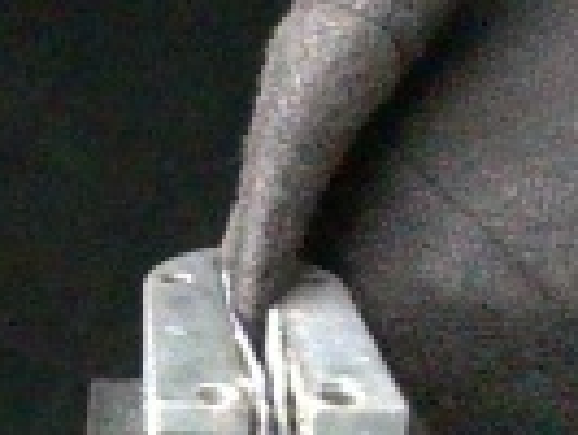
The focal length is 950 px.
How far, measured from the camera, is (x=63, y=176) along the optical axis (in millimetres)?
1285

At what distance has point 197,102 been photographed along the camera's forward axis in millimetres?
1378

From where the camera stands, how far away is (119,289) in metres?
1.369

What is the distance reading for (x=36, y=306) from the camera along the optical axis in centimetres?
130.0

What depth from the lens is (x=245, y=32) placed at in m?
1.401

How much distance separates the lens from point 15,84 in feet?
4.012

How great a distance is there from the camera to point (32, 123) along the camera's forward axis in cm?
124.6

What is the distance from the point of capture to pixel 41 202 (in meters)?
1.274

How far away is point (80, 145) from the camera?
50.75 inches
